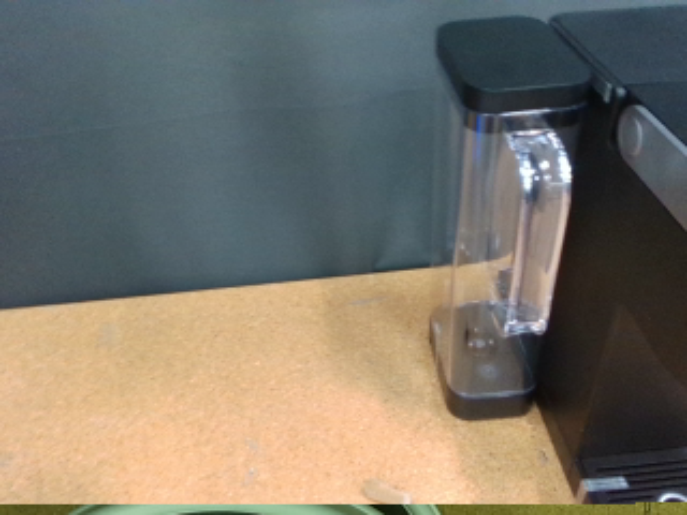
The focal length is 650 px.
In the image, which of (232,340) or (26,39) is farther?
(232,340)

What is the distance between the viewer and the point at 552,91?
15.14 inches

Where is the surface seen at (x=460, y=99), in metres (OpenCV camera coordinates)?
(0.065, -0.097, 0.404)

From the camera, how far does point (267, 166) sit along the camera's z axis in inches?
25.93

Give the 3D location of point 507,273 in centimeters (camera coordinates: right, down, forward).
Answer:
(10.0, 1.1, 42.8)

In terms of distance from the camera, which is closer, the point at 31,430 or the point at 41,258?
the point at 31,430

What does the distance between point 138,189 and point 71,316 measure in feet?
0.512

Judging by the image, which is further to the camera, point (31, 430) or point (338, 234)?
point (338, 234)

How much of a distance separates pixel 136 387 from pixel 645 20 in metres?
0.516

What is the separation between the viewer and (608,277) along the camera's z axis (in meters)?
0.411

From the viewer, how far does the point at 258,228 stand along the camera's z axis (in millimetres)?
698

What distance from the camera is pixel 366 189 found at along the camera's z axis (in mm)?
689

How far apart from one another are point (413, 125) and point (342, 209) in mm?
116

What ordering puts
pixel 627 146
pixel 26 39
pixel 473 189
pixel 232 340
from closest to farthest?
pixel 627 146, pixel 473 189, pixel 26 39, pixel 232 340

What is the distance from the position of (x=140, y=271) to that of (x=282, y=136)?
0.714 feet

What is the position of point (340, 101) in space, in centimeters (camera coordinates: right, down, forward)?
(-1.3, -14.9, 63.1)

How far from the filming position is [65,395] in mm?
606

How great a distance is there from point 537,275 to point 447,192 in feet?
0.314

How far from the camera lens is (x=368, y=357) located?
2.074 feet

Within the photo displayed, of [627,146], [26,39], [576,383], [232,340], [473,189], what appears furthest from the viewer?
[232,340]

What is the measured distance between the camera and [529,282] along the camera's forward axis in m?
0.422

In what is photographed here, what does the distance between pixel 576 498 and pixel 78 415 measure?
42.5 centimetres

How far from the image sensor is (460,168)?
16.84 inches
